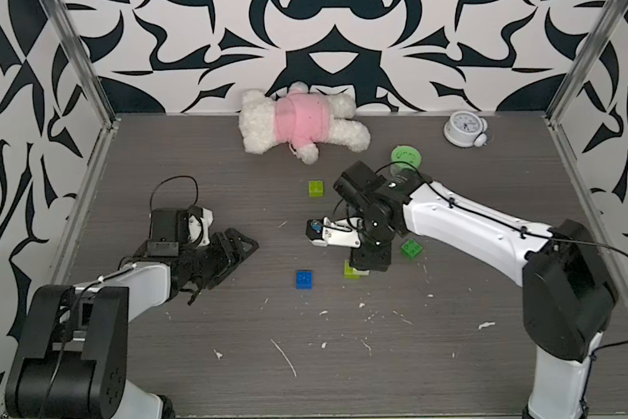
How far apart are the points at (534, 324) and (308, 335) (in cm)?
46.0
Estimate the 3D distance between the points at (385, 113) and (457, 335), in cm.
60.2
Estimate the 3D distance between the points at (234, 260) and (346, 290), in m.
0.24
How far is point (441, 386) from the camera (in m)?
0.82
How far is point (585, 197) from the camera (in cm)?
113.7
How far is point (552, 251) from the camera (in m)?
0.53
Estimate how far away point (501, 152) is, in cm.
119.1
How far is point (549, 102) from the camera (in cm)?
125.8
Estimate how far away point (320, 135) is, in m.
1.11
